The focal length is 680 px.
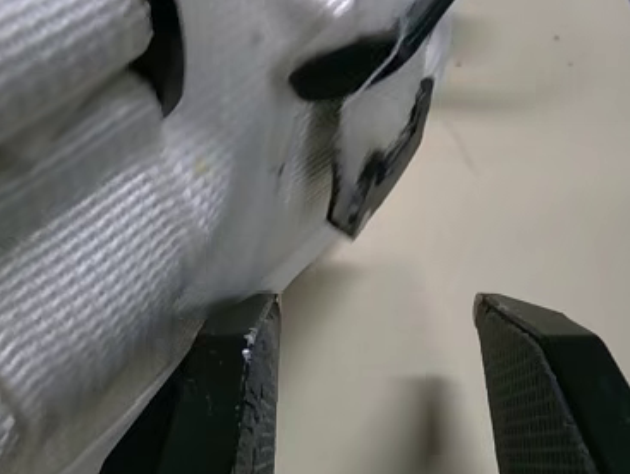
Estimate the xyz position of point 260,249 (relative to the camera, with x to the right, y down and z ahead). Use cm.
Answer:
(-0.7, 0.2, 9.2)

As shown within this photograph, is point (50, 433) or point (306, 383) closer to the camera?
point (50, 433)

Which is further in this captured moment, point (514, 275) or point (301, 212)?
point (514, 275)

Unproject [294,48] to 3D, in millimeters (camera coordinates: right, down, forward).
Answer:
(-2, -20, 74)

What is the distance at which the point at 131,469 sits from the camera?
62 millimetres

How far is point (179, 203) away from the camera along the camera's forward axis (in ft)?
0.229

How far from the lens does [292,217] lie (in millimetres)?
94

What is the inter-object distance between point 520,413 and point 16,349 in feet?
0.185

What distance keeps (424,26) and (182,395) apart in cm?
4.8

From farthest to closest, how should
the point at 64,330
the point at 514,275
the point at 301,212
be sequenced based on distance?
the point at 514,275, the point at 301,212, the point at 64,330

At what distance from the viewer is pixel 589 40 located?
187 millimetres

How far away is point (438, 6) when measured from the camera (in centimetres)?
7.9

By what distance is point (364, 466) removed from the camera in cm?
10.8

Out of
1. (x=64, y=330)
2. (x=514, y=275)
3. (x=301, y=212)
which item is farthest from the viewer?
(x=514, y=275)

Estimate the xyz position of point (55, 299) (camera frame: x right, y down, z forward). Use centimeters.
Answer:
(-2.4, 0.6, 6.2)

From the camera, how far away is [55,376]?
0.207 ft

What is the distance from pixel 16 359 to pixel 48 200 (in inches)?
0.57

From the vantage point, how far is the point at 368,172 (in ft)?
0.295

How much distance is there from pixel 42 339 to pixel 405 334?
0.249 ft

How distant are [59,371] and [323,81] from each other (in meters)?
0.039

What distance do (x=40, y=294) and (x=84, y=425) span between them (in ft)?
0.062

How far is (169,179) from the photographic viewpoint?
0.225 ft

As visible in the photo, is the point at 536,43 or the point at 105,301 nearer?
the point at 105,301
